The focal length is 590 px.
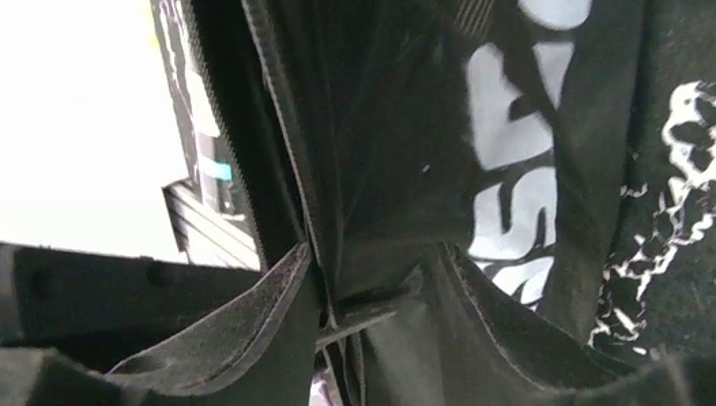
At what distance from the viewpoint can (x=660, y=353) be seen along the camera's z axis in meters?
0.28

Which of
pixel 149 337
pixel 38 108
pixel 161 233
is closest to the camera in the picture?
pixel 149 337

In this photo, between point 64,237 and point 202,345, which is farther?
point 64,237

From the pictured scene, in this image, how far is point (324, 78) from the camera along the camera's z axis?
13.5 cm

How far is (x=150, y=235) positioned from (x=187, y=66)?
265 mm

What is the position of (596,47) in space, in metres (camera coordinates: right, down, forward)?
(0.085, -0.055, 0.202)

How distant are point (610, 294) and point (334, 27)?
22.3cm

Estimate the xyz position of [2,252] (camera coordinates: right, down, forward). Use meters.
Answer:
(-0.083, 0.012, 0.141)

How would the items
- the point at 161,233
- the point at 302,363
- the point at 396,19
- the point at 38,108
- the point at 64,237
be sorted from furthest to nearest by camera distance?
the point at 161,233 > the point at 64,237 > the point at 38,108 > the point at 396,19 > the point at 302,363

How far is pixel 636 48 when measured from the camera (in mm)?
220

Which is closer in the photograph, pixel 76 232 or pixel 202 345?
pixel 202 345

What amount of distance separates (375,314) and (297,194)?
0.06m

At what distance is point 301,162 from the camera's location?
13.4cm

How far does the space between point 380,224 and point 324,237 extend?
2.5cm

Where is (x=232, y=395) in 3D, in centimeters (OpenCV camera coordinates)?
(-1.3, 2.0, 6.3)

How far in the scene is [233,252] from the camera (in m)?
0.67

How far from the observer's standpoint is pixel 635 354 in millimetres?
293

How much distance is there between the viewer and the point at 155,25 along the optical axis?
0.61 metres

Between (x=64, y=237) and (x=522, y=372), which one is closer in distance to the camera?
(x=522, y=372)

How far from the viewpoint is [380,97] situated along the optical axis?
148 mm

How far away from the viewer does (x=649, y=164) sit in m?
0.25

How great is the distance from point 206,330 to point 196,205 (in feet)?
2.11

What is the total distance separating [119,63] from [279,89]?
0.61 m
